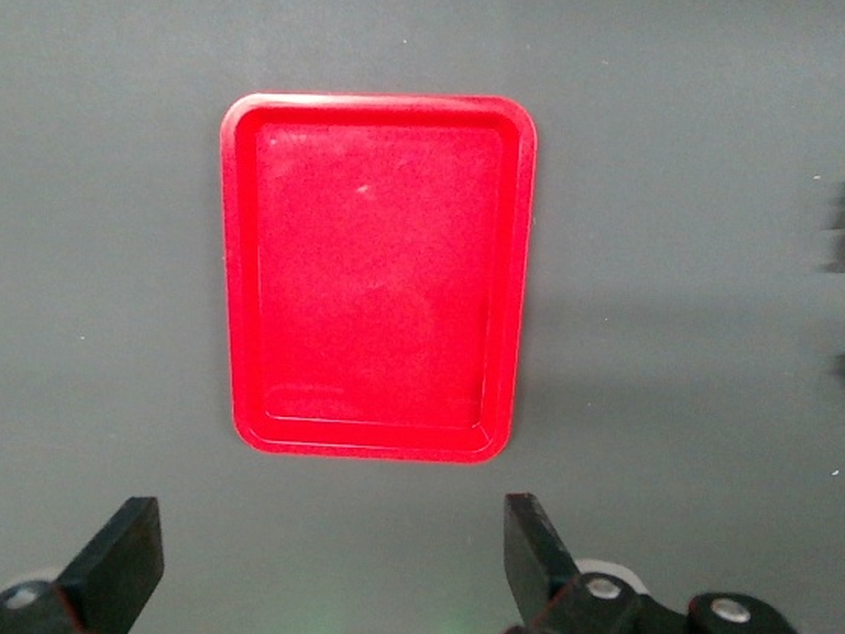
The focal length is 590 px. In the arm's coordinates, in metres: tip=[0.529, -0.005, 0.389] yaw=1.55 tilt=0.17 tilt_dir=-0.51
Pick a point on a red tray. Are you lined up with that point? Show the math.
Red tray: at (378, 207)
Going straight down, the gripper lands at: (394, 277)
Error right in the picture ≈ -0.014 m
Error up in the picture ≈ 0.065 m
Picture right, in the arm's axes = (cos(yaw), sin(yaw)) = (cos(1.55), sin(1.55)) = (0.021, 1.000)
Picture up, in the arm's axes = (-sin(yaw), cos(yaw)) = (-1.000, 0.021)
Move = error right × picture right + error up × picture up = -0.014 × (0.021, 1.000) + 0.065 × (-1.000, 0.021) = (-0.065, -0.013) m
New position = tip + move = (0.529, -0.005) + (-0.065, -0.013) = (0.464, -0.018) m
Distance to move = √((-0.065)² + (-0.013)²) = 0.066 m
Lined up (within 0.02 m)? 0.066 ≥ 0.02, so no
